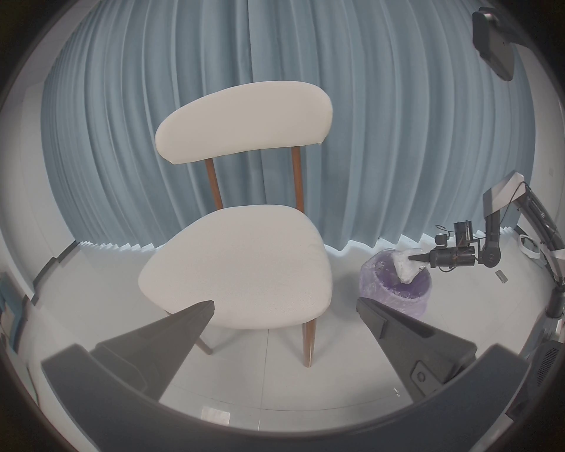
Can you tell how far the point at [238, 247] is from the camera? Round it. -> 31 cm
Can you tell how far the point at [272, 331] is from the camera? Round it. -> 54 cm
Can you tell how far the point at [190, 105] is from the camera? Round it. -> 28 cm
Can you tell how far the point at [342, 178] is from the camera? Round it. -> 66 cm
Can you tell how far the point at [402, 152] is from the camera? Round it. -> 59 cm
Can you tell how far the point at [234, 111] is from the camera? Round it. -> 30 cm
